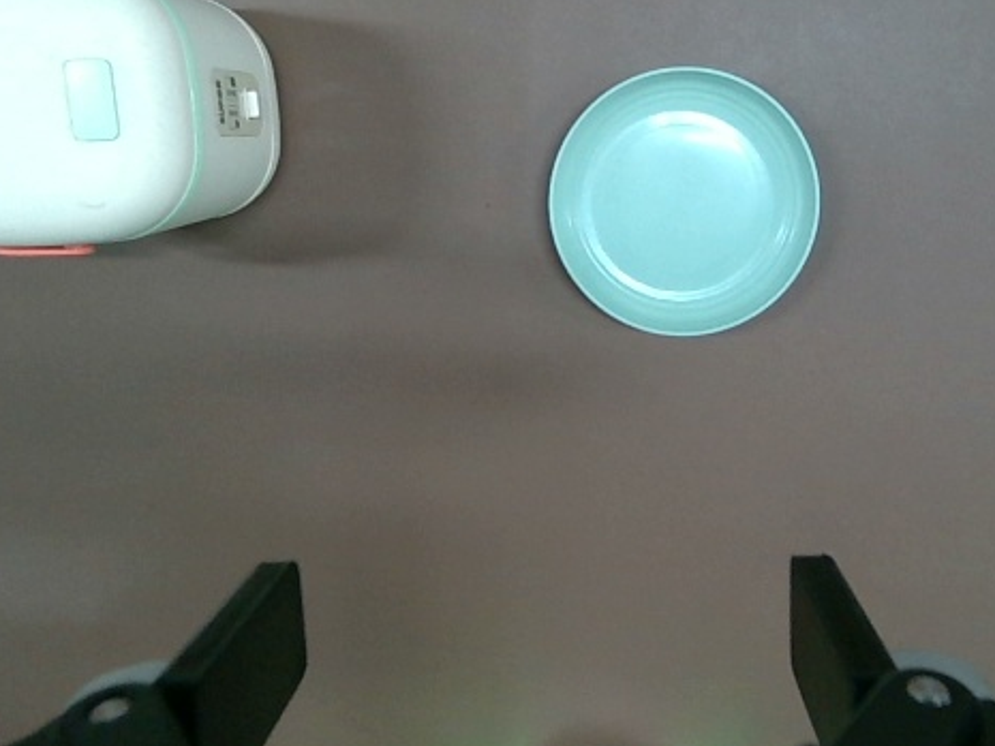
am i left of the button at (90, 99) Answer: Nope
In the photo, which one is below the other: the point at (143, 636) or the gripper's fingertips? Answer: The point at (143, 636)
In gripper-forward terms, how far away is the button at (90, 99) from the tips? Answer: 30.9 cm
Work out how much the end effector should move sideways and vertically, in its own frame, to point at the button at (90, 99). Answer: 27.5 cm left; 10.7 cm up
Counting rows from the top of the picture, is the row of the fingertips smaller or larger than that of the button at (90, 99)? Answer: Larger
